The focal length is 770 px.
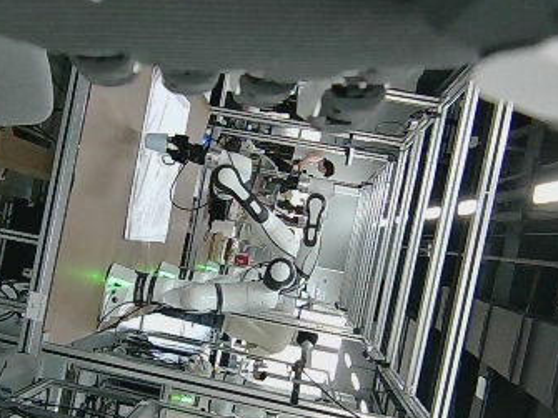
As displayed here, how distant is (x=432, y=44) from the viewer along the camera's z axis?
116mm

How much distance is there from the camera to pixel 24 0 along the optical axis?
0.111 meters

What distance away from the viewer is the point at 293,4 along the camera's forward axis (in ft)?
0.363

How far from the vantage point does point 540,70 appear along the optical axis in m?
0.116

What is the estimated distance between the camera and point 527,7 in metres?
0.098

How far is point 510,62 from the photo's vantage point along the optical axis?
11.5 cm

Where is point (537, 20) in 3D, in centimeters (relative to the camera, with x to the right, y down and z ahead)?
(3.2, -2.3, 10.1)

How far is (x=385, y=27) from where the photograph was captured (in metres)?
0.114

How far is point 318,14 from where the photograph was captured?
0.369ft

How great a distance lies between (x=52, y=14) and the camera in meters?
0.114
